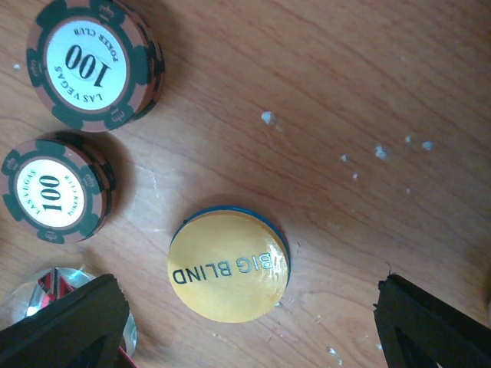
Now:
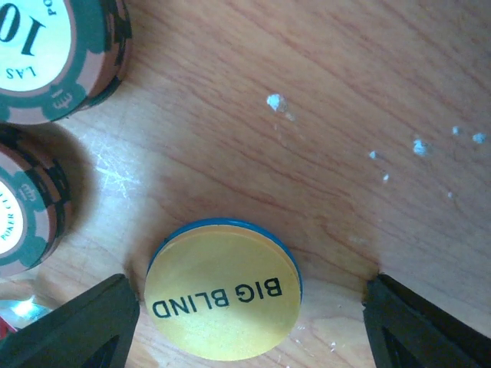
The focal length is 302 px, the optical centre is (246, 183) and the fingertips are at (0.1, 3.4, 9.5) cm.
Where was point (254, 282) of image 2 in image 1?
[251, 256]
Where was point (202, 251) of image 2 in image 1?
[211, 230]
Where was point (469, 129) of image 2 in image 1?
[419, 138]
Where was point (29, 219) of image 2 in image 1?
[88, 200]
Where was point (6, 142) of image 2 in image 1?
[76, 145]
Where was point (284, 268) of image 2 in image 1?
[274, 246]
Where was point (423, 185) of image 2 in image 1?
[386, 183]
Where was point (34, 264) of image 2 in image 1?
[89, 235]
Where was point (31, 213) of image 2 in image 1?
[90, 196]
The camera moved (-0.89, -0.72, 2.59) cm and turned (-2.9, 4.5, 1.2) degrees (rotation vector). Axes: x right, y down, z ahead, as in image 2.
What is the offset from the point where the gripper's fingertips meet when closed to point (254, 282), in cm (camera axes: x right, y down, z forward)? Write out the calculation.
In image 1: (251, 256)
Lens distortion: small
With the camera's turn undone = (251, 256) rotated by (2.9, -4.5, -1.2) degrees = (229, 240)
Parallax in y = 240 − 282 = -42 px
Pixels from centre = 240 − 183 = 57 px
Depth = (focal length × move down − pixels from centre × move ahead) / parallax = (302 × (-0.72) − 57 × 2.59) / (-42) = (-217.44 − 147.63) / (-42) = -365.07 / (-42) = 8.7 cm
Right of the camera = (x − centre x) × depth / focal length = (254 − 246) × 8.7 / 302 = 0.2 cm
Down from the camera = (y − centre y) × depth / focal length = (282 − 183) × 8.7 / 302 = 2.9 cm
From the fingertips = (right, down, depth) − fingertips = (0.2, 2.9, 8.7) − (0.1, 3.4, 9.5) = (0.1, -0.5, -0.8) cm
Would closing now pinch that exact spot? yes
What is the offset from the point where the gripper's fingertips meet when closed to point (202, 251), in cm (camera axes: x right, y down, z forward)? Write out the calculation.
In image 1: (211, 230)
Lens distortion: small
With the camera's turn undone = (211, 230) rotated by (2.9, -4.5, -1.2) degrees = (188, 216)
Parallax in y = 216 − 251 = -35 px
Pixels from centre = 216 − 183 = 33 px
Depth = (focal length × move down − pixels from centre × move ahead) / parallax = (302 × (-0.72) − 33 × 2.59) / (-35) = (-217.44 − 85.47) / (-35) = -302.91 / (-35) = 8.7 cm
Right of the camera = (x − centre x) × depth / focal length = (202 − 246) × 8.7 / 302 = -1.3 cm
Down from the camera = (y − centre y) × depth / focal length = (251 − 183) × 8.7 / 302 = 2.0 cm
From the fingertips = (right, down, depth) − fingertips = (-1.3, 2.0, 8.7) − (0.1, 3.4, 9.5) = (-1.4, -1.4, -0.8) cm
Would closing now pinch that exact spot? maybe
